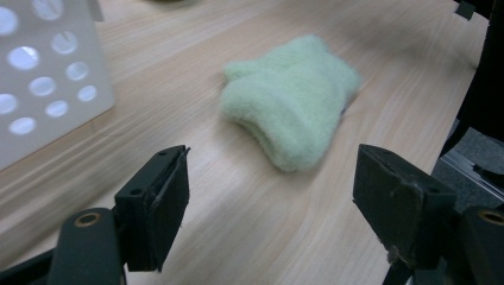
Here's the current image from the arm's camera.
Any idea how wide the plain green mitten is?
7.6 cm

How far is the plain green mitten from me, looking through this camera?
15.5 cm

